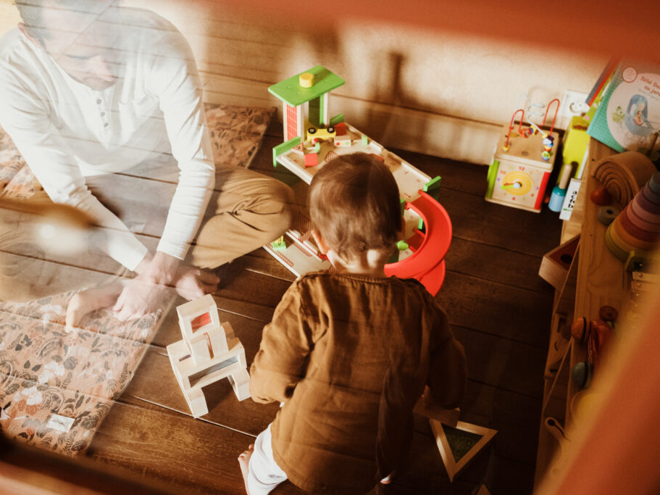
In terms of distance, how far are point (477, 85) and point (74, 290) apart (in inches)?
35.3

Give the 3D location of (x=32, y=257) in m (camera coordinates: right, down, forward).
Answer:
(-0.58, 0.02, 0.99)

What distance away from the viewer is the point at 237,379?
1290 millimetres

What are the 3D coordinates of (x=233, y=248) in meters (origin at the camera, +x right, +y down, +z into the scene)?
(-0.22, 0.00, 1.18)

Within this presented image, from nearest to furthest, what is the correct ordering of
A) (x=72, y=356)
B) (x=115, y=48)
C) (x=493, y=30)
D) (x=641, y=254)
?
(x=493, y=30) < (x=115, y=48) < (x=641, y=254) < (x=72, y=356)

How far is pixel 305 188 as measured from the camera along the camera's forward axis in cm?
110

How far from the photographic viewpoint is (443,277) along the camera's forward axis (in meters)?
1.38

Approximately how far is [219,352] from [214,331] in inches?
3.7

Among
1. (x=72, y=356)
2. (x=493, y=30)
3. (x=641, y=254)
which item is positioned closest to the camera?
(x=493, y=30)

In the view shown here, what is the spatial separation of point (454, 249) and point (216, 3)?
3.37 feet

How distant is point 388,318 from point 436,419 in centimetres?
54

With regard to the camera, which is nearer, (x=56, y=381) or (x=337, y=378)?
(x=337, y=378)

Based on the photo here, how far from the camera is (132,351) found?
1300 mm

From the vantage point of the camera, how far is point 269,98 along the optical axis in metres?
0.84

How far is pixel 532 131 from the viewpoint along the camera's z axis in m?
0.86

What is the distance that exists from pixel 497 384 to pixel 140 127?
3.42 ft

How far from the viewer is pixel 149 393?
128 cm

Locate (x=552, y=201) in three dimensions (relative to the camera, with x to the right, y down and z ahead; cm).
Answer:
(57, -12, 136)

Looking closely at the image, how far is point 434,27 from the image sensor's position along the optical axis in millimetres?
321

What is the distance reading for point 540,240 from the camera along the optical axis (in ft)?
4.53

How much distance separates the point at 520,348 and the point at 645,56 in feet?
3.57

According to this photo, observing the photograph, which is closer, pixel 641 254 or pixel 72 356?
pixel 641 254

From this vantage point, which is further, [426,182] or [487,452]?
[487,452]
